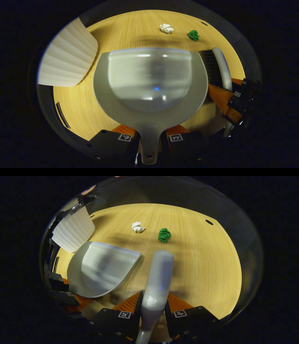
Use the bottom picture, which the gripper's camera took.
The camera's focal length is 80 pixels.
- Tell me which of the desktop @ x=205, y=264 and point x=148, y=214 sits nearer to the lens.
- the desktop @ x=205, y=264
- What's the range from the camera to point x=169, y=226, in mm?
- 211 millimeters
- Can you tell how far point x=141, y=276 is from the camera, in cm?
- 16.1 centimeters
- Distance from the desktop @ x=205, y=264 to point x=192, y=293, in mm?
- 92 millimeters
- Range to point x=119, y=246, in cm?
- 19.3 centimeters
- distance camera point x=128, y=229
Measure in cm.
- 21.5 centimeters
